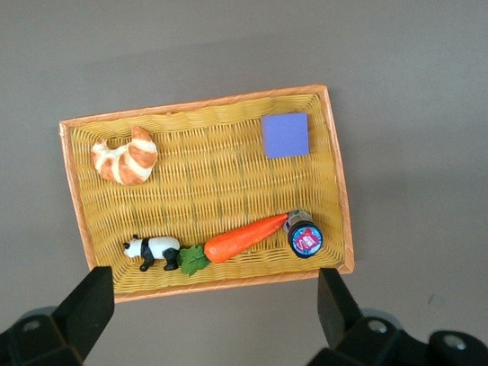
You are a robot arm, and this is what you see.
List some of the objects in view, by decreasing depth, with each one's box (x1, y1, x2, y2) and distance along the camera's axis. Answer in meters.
- yellow wicker basket: [59, 85, 354, 302], 0.566 m
- panda figurine: [123, 235, 180, 272], 0.545 m
- orange toy carrot: [204, 213, 288, 263], 0.542 m
- toy croissant: [92, 126, 157, 185], 0.518 m
- blue block: [262, 113, 309, 158], 0.499 m
- small jar: [283, 210, 323, 258], 0.487 m

